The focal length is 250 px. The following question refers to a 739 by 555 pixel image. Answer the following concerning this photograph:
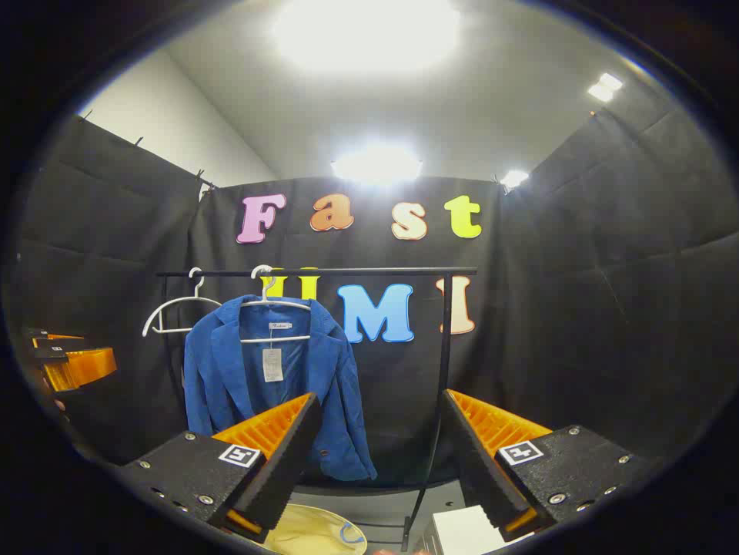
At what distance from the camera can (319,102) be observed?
68.92 inches

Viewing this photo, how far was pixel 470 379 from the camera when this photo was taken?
0.931 metres

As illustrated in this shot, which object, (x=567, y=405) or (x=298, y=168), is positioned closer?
(x=567, y=405)

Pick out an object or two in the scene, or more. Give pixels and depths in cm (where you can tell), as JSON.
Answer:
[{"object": "hamper", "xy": [313, 533]}, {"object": "jacket", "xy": [249, 371], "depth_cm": 46.8}, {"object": "white box", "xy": [464, 533]}]

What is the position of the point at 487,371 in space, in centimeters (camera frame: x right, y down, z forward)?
(51.6, 47.0, 92.1)

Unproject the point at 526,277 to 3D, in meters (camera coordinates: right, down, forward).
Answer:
(0.658, -0.002, 0.883)

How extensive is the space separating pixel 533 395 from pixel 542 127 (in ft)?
9.335

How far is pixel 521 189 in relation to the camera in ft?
3.166

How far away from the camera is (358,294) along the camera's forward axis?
1087 millimetres

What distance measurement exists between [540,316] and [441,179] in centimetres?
93.4

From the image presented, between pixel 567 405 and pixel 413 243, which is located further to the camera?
pixel 413 243

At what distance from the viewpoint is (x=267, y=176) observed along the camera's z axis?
9.376 ft

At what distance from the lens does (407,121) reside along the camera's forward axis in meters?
2.049

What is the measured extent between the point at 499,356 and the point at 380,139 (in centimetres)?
267.3

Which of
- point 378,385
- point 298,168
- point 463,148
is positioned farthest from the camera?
point 298,168

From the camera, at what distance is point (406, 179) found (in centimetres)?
122.5

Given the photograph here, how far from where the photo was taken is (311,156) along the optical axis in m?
2.732

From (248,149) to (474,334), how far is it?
10.127 feet
